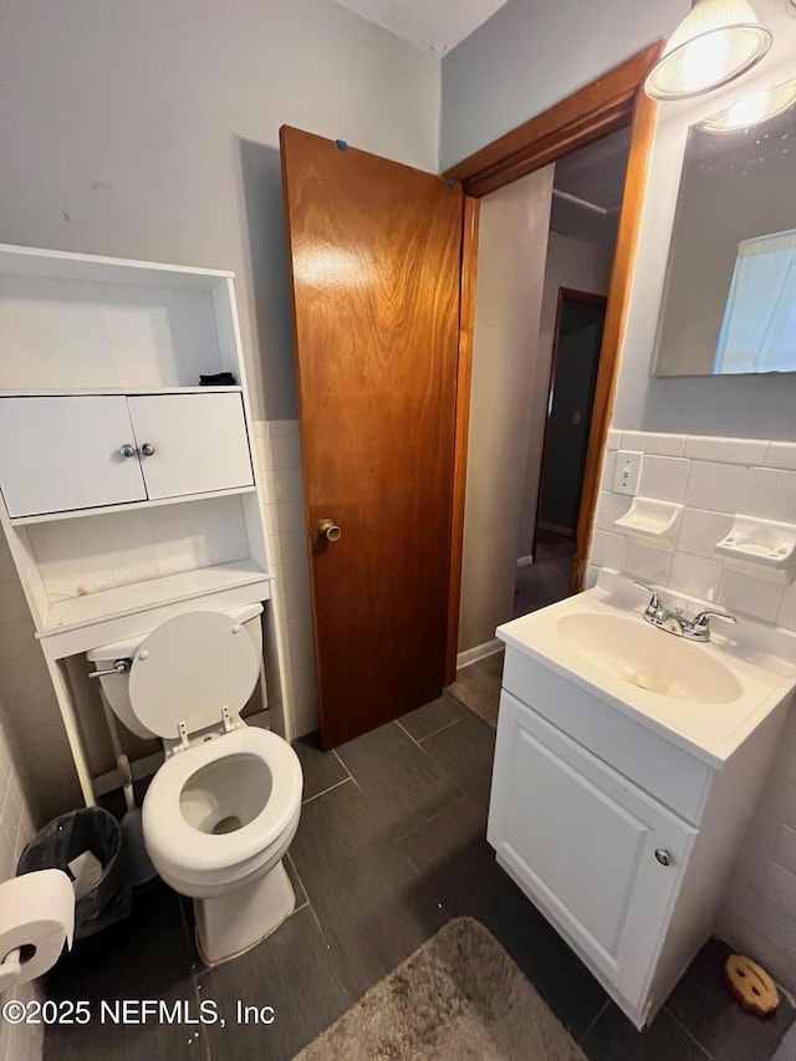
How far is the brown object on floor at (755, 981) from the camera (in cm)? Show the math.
Opposite edges: (728, 956), (774, 1013)
Real span ≈ 17.3 cm
Apparent span = sqrt((774 - 728)^2 + (1013 - 956)^2) = 73 px
Focal length ≈ 440 px
Distance from the camera = focal length * real span / apparent span = 440 * 17.3 / 73 = 104.3 cm
